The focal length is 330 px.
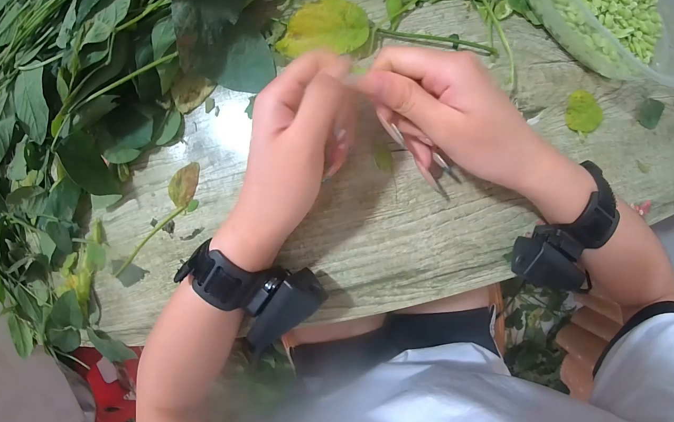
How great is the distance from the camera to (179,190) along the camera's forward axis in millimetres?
264

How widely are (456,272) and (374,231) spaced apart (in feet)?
0.24

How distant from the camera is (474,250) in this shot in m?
0.24

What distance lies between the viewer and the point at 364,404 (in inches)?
10.82

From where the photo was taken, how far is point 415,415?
24.5 cm

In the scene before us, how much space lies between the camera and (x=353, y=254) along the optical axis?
0.25m

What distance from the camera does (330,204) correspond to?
253mm

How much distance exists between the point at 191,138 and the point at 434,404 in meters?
0.33

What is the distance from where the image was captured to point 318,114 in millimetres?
165

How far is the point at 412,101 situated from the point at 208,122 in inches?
7.06

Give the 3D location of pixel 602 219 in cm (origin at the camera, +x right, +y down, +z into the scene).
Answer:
(18.8, 0.5, 17.3)

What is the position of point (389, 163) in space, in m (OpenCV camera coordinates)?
(0.040, -0.036, 0.245)

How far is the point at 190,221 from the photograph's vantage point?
266 millimetres

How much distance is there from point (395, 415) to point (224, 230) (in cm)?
22.0

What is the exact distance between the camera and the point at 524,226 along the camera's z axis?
0.24 meters

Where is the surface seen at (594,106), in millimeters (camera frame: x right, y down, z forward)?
(236, -99, 218)
